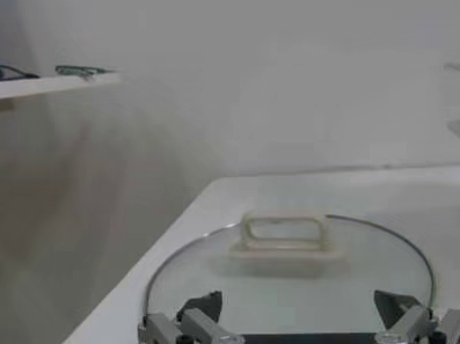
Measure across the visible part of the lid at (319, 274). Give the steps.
Actual size: about 29.1 cm
Opposite edges: (153, 274), (432, 274)
Size in the image = 432 - 153 = 279 px
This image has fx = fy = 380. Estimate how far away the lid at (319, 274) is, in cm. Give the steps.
Depth = focal length * actual size / size in the image = 380 * 29.1 / 279 = 39.6 cm
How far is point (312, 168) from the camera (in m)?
0.72
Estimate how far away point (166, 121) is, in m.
0.72
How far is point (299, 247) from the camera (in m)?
0.38
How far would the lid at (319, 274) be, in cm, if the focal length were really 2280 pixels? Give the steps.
Depth = focal length * actual size / size in the image = 2280 * 29.1 / 279 = 237.8 cm
